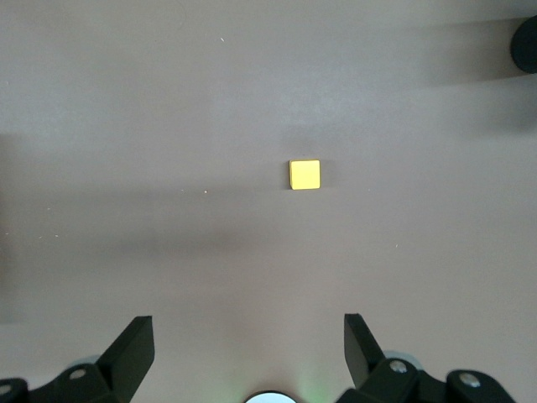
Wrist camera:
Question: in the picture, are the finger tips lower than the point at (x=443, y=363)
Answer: no

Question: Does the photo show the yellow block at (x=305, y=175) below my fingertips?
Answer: no

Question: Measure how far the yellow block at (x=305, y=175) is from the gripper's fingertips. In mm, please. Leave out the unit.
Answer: 428

